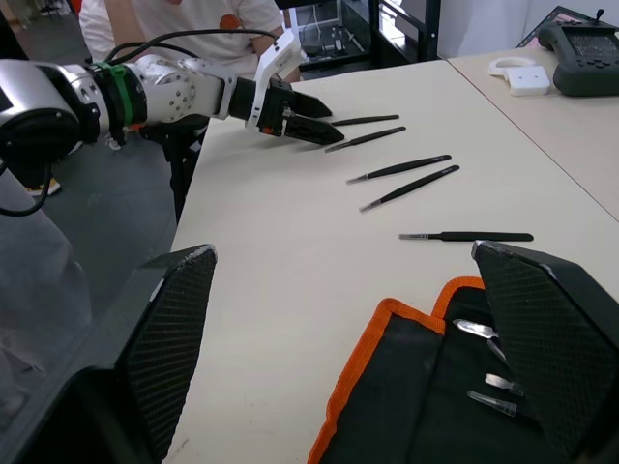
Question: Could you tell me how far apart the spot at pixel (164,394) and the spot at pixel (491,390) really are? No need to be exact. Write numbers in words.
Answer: twenty-two centimetres

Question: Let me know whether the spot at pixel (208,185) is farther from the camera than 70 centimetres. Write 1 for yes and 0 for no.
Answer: 0

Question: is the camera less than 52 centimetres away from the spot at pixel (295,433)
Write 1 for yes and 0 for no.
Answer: 1

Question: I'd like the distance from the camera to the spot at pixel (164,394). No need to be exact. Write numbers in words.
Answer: seven centimetres

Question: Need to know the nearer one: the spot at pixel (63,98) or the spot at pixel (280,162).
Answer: the spot at pixel (63,98)

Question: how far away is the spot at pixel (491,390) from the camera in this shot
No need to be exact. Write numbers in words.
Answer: twenty-two centimetres

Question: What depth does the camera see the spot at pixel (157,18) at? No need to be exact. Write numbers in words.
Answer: ninety-three centimetres

